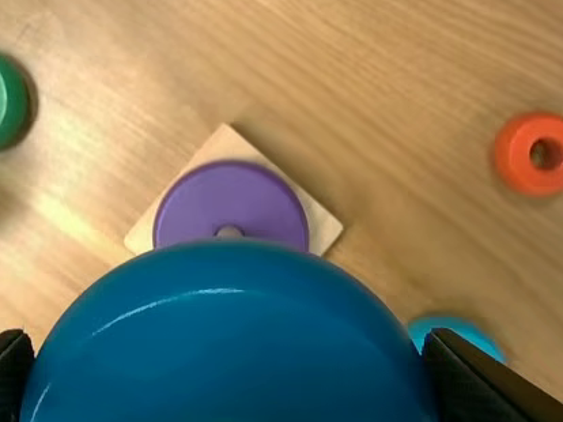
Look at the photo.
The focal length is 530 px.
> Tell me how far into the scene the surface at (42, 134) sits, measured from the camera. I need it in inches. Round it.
Approx. 11 inches.
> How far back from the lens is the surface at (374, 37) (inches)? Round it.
Approx. 11 inches.
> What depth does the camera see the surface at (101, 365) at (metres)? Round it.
Approx. 0.07 metres.
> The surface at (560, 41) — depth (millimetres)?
Approx. 289 millimetres.
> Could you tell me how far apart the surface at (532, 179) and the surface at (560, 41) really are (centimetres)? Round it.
Approx. 8 centimetres.
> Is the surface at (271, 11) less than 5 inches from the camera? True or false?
False.
